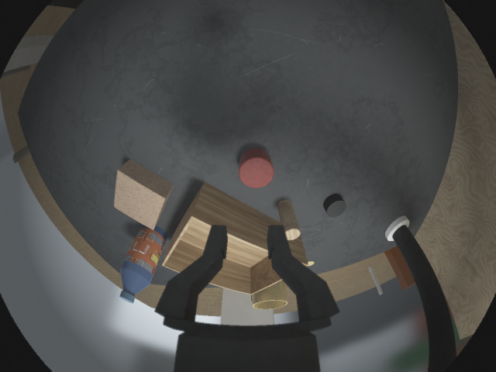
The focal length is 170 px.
The bottle at <141, 261> sits on which side of the fingers, left or right? Use a full sentence.
To grasp the bottle at <141, 261>, the jaws have to slide left.
Right or left: which way to slide the gripper toward the cylinder at <288, 219>? Use a full sentence.
From the hand's current position, the cylinder at <288, 219> is to the right.
Along the direction of approach, how far does the bin at <241, 225> lie ahead of the tips? Use a full sentence.
Measured along the approach axis, the fingertips are short of the bin at <241, 225> by 3.5 inches.
Please report the distance between the lens and the cylinder at <256, 168>. Use a full sentence.
The camera is separated from the cylinder at <256, 168> by 8.6 inches.
How far must you still advance to be level with the cylinder at <288, 219>? Use a full sentence.
To be level with the cylinder at <288, 219>, the gripper must still advance 3.7 inches.
